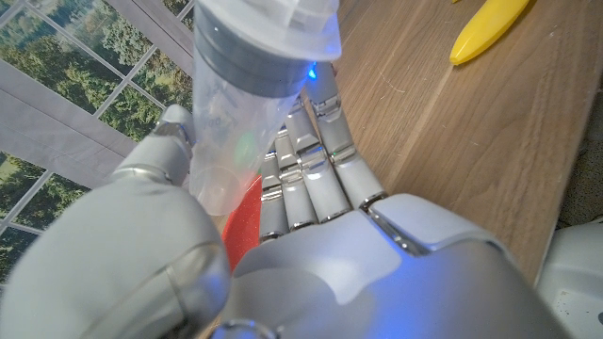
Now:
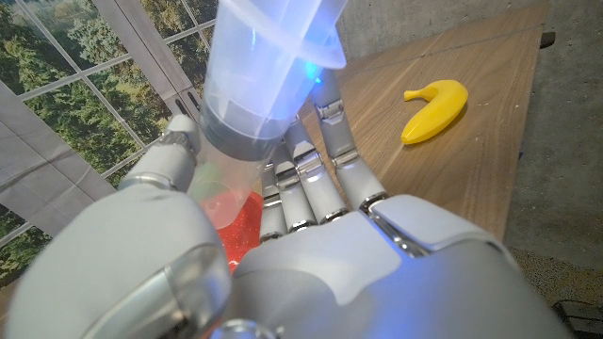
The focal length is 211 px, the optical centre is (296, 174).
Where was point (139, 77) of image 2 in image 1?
[170, 65]
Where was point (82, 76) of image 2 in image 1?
[128, 81]
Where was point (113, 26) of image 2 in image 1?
[132, 21]
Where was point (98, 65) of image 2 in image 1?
[135, 66]
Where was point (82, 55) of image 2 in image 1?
[120, 61]
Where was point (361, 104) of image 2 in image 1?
[396, 23]
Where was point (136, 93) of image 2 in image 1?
[172, 82]
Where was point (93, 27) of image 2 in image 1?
[118, 30]
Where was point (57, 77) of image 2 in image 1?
[111, 89]
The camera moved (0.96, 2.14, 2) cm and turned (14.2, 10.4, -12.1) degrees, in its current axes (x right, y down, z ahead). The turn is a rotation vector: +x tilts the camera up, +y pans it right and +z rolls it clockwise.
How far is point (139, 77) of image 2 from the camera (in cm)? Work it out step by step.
Same point in image 1: (170, 65)
Lens distortion: small, but non-square pixels can throw off triangulation
Depth ≈ 57.1 cm
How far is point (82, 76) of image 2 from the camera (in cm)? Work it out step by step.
Same point in image 1: (128, 81)
Lens distortion: small, but non-square pixels can throw off triangulation
Depth ≈ 49.6 cm
